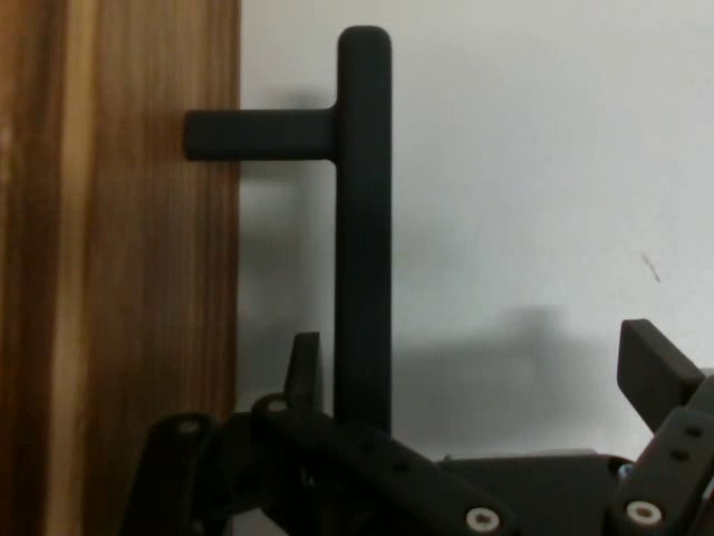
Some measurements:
Between the handle seen at (364, 222) and pixel (111, 58), the greater distance from the camera belongs to the handle seen at (364, 222).
The distance between the lens and pixel (271, 424) is 12.8 centimetres.
The Euclidean distance from pixel (623, 99) to the handle seen at (364, 222) measures 10.9 centimetres.
The camera is separated from pixel (639, 398) by 17.3 centimetres.
Pixel (687, 295) appears at a camera distance of 21.6 centimetres.
Measured from the camera, pixel (310, 341) is 16.9 centimetres away.
